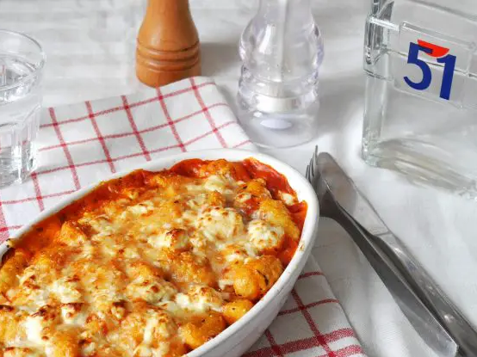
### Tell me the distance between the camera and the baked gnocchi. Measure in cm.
87.1 cm

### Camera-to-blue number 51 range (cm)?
102.0 cm

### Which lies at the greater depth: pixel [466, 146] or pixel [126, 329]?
pixel [466, 146]

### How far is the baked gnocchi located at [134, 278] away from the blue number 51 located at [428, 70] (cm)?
31.0 cm

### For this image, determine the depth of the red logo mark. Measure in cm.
100.7 cm

